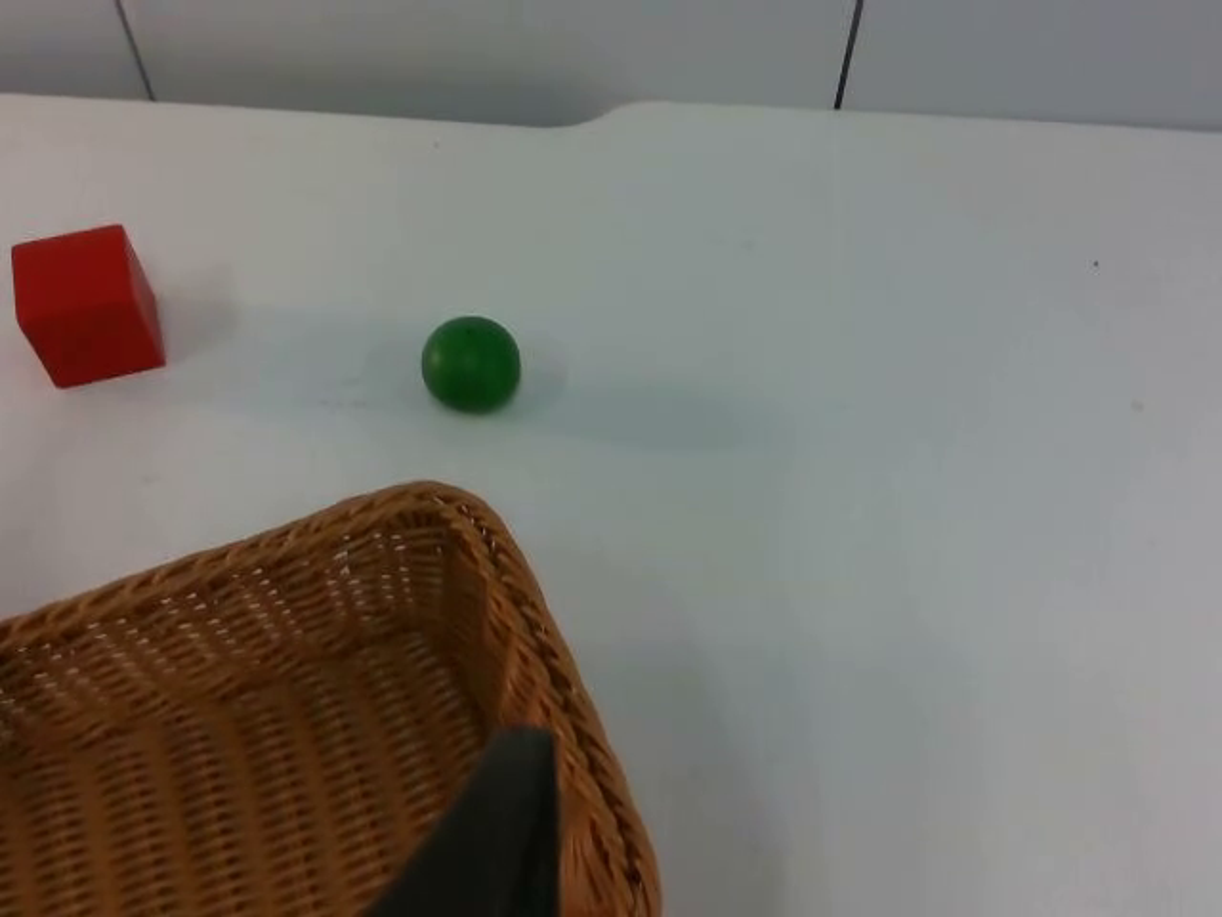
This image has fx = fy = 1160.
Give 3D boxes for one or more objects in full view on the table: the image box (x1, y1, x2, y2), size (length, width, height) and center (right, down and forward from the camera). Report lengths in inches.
- red cube: [11, 225, 166, 388], [2.1, 1.9, 2.0], [-9.3, -2.6, 21.3] in
- green ball: [422, 317, 521, 413], [1.7, 1.2, 1.5], [-2.5, -1.5, 20.9] in

